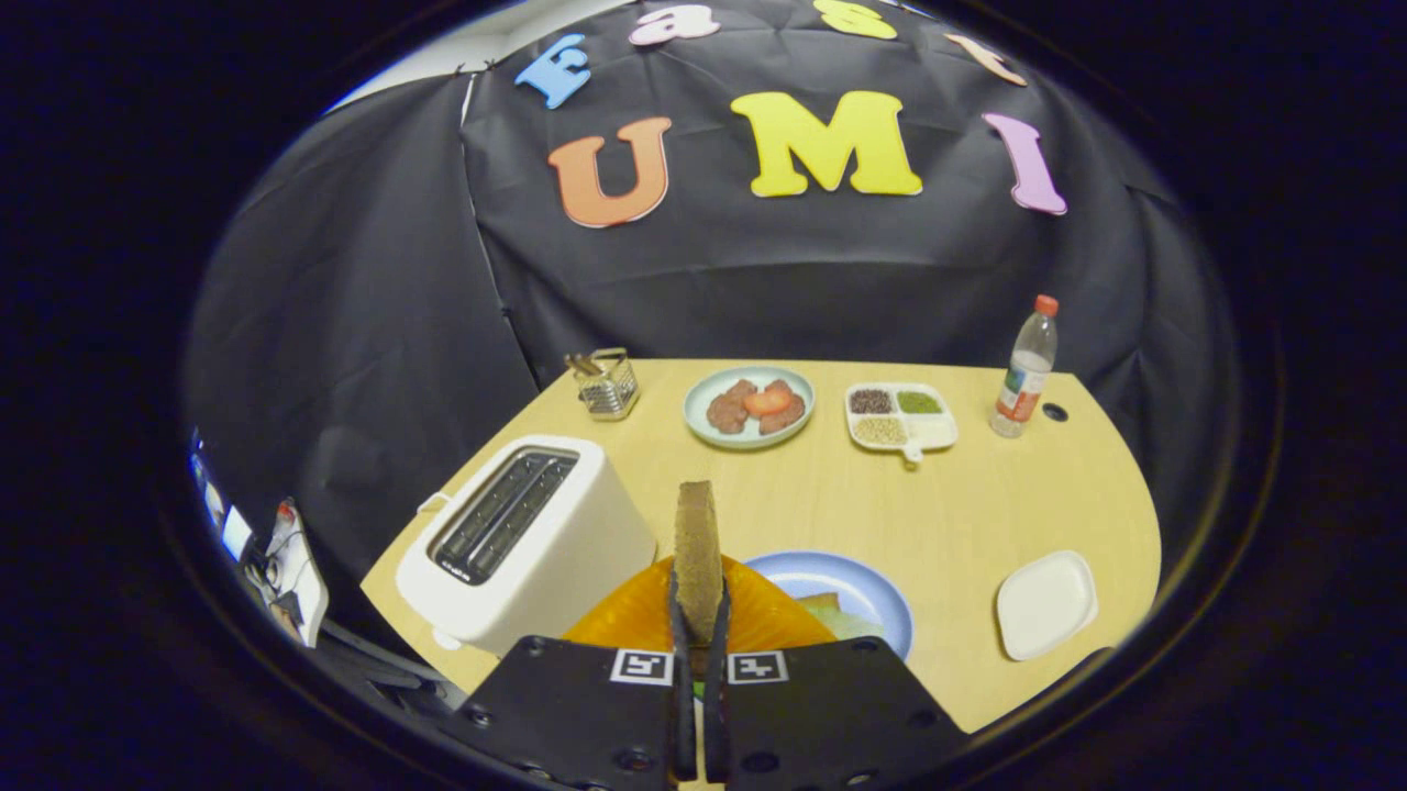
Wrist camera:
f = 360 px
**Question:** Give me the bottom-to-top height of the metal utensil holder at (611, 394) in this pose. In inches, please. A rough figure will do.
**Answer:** About 4 in

